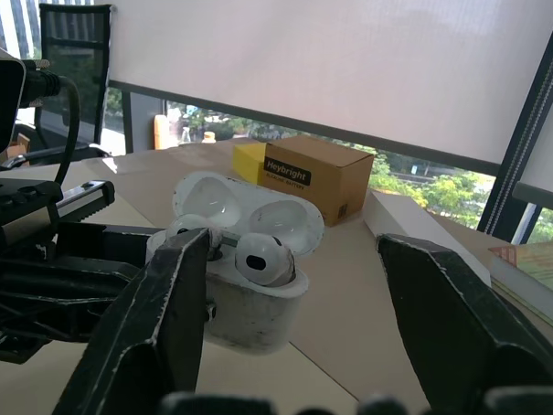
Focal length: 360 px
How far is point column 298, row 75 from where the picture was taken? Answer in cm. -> The depth is 89.0 cm.
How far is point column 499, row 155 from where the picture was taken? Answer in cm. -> The depth is 68.0 cm.
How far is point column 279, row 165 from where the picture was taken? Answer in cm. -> The depth is 52.5 cm.
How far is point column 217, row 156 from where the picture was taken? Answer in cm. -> The depth is 72.0 cm.
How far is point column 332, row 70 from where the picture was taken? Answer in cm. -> The depth is 83.9 cm.
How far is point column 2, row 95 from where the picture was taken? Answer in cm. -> The depth is 13.1 cm.
